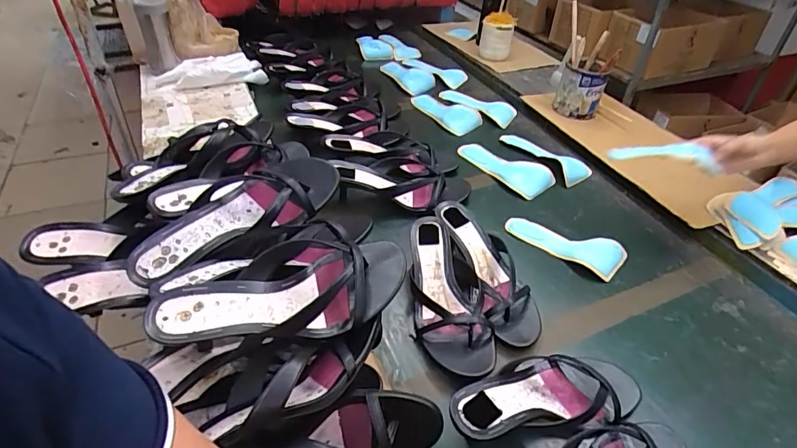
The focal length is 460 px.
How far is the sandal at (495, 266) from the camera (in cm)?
65.3
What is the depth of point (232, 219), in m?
0.496
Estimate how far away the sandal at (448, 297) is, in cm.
61.2
